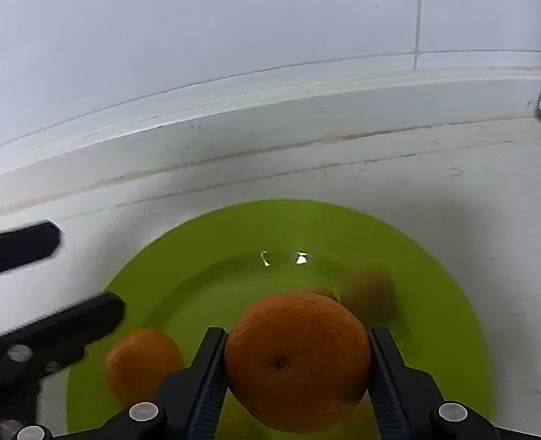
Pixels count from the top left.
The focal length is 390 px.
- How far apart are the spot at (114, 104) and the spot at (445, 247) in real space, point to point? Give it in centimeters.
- Approximately 25.5 cm
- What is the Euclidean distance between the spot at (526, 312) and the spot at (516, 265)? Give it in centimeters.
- Approximately 3.4 cm
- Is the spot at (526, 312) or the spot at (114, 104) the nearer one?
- The spot at (526, 312)
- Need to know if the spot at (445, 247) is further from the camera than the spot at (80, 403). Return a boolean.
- True
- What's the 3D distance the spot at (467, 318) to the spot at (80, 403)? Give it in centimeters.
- Approximately 20.7 cm
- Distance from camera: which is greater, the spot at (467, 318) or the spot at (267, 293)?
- The spot at (267, 293)
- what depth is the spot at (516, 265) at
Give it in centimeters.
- Approximately 21.0 cm
